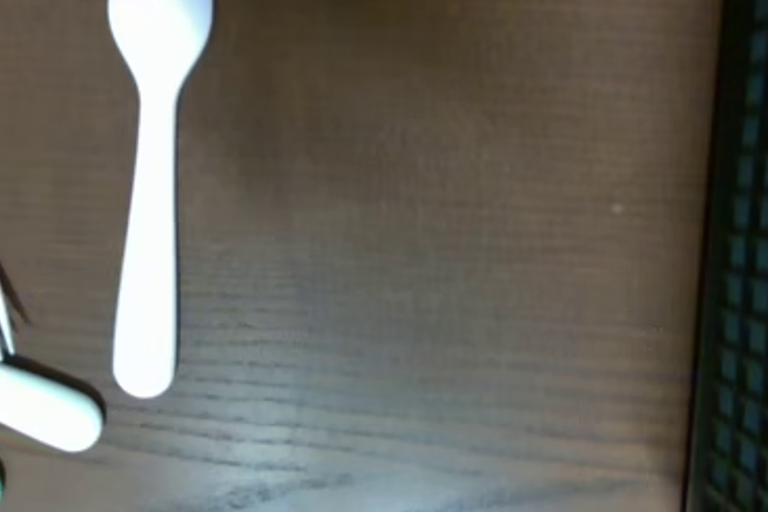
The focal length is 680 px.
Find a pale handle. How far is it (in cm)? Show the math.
Pixel: (147, 290)
Endpoints: (145, 103), (145, 397)
Size in the image = 397 - 103 = 294 px
Physical size ≈ 10.2 cm
Depth = focal length · physical size / size in the image = 680 · 10.2 / 294 = 23.6 cm
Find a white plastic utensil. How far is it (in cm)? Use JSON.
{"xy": [162, 13], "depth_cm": 21.6}
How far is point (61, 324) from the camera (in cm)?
24.4
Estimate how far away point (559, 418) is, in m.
0.248
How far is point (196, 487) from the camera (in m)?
0.255
